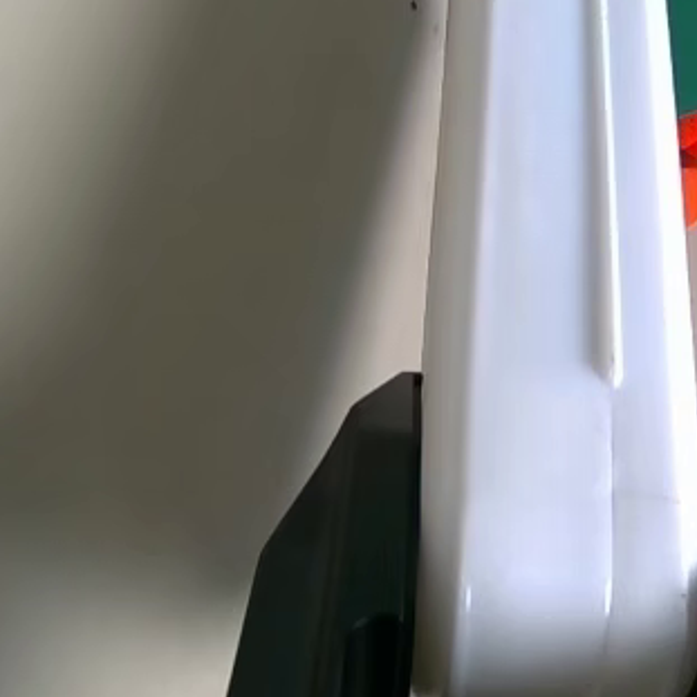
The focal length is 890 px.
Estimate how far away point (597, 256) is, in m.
0.102
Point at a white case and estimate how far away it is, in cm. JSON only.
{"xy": [565, 505], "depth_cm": 9.0}
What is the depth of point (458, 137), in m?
0.110
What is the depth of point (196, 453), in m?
0.180
